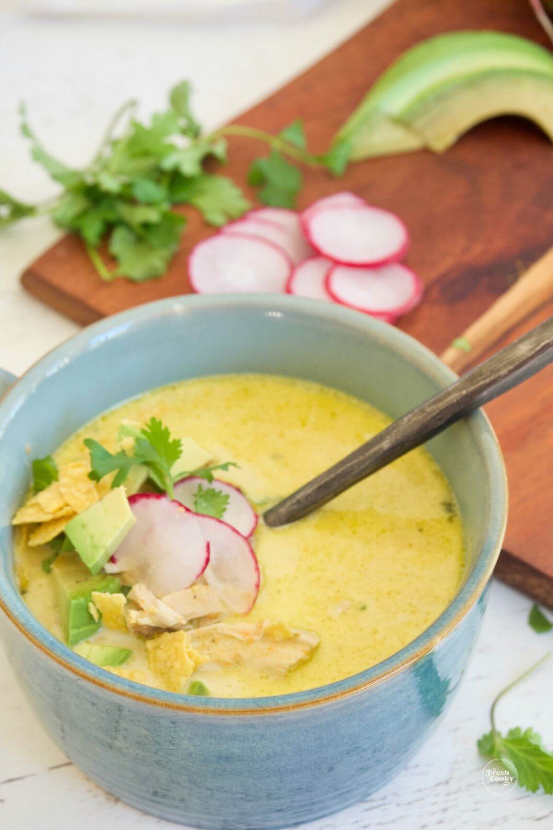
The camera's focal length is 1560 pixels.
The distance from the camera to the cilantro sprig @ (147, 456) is 0.419 meters.
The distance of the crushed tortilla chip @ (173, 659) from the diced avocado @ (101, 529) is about 0.041 meters.
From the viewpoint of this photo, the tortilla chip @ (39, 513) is 0.415 meters away.
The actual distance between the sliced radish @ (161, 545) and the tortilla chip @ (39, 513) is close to 0.035 meters.
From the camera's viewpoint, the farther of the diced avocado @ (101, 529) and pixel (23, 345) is pixel (23, 345).
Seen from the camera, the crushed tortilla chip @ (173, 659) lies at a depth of 0.388 meters.
